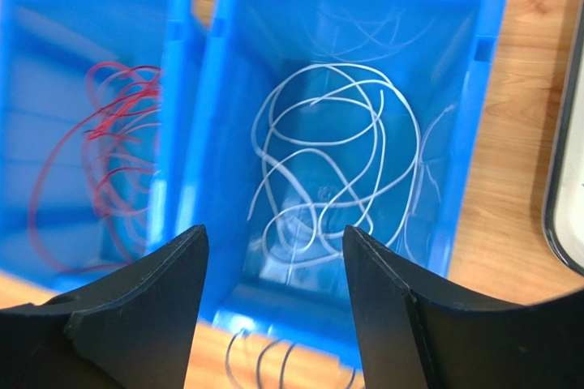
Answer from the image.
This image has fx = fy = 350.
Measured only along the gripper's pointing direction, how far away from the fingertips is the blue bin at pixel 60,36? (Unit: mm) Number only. 196
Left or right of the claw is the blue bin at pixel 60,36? left
